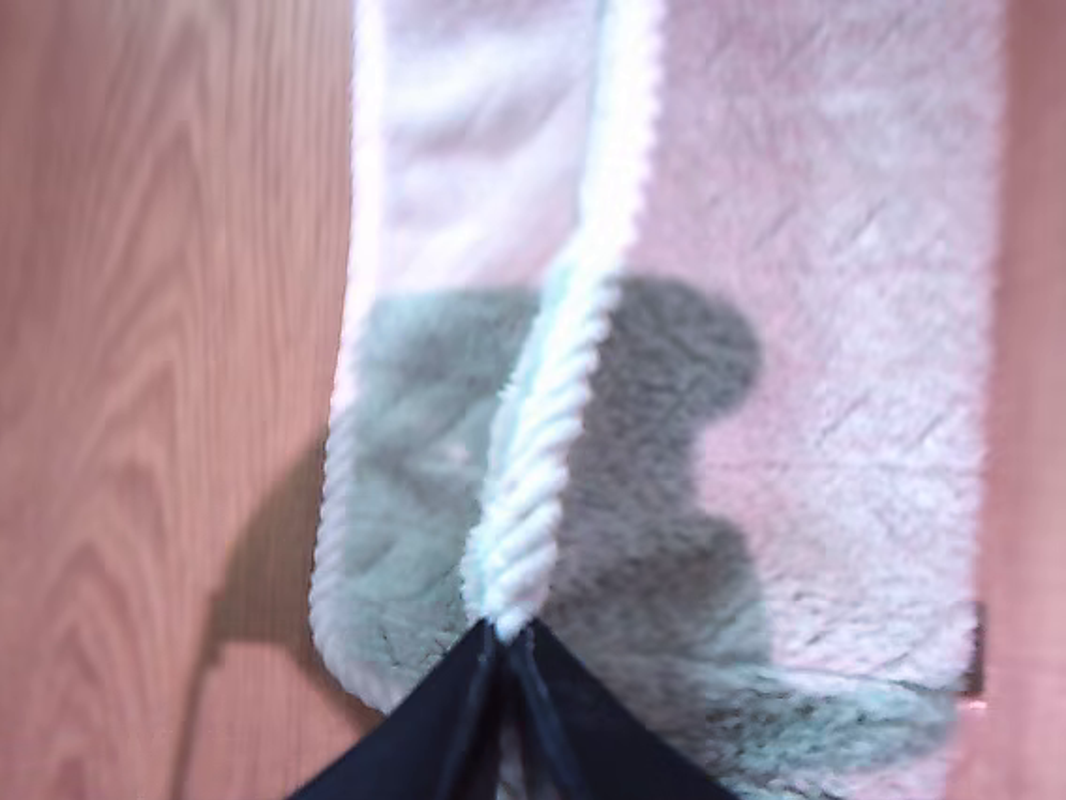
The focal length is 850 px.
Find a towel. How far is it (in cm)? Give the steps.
Pixel: (659, 399)
Edge pixels: (337, 374), (981, 409)
Apparent size = √((981 - 337)² + (409 - 374)²) = 645 px
Actual size ≈ 15.5 cm
Distance from the camera = focal length · actual size / apparent size = 850 · 15.5 / 645 = 20.4 cm
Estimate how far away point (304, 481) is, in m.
0.237
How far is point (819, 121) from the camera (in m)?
0.197
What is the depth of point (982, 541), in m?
0.184
